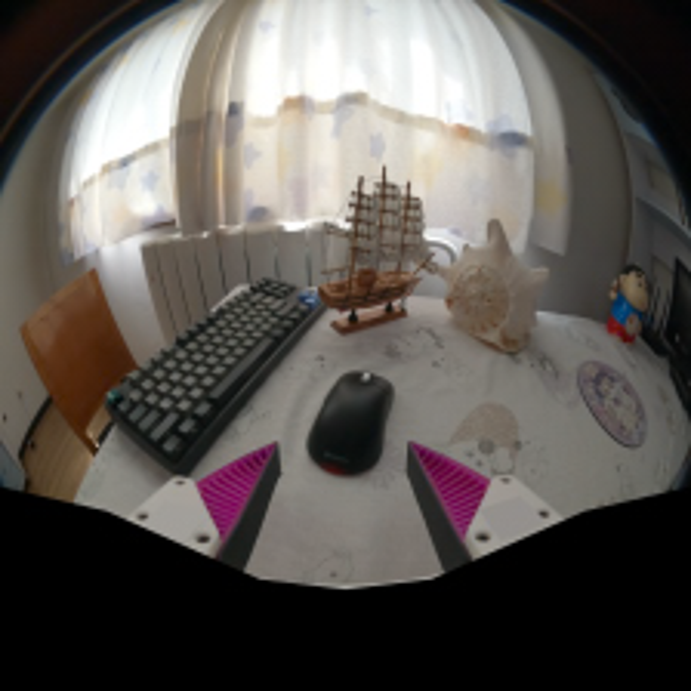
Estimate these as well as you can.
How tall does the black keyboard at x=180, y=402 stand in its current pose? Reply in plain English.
The black keyboard at x=180, y=402 rises 42 mm from the table.
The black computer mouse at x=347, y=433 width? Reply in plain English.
From the image, the width of the black computer mouse at x=347, y=433 is estimated at 59 mm.
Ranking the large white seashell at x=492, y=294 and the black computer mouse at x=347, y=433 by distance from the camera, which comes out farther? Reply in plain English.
When the large white seashell at x=492, y=294 and the black computer mouse at x=347, y=433 are compared by camera distance, the farther is the large white seashell.
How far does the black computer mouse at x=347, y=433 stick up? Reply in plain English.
As it sits, the black computer mouse at x=347, y=433 is 25 mm tall.
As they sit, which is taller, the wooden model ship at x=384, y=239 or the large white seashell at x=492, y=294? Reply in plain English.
The one that's taller is the wooden model ship.
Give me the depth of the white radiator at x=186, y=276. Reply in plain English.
The camera depth at the white radiator at x=186, y=276 is 708 mm.
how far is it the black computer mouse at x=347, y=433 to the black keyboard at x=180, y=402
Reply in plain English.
The distance from the black computer mouse at x=347, y=433 to the black keyboard at x=180, y=402 is 162 mm.
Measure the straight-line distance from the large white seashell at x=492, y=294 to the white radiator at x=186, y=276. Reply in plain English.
Going straight from the large white seashell at x=492, y=294 to the white radiator at x=186, y=276 covers 803 mm.
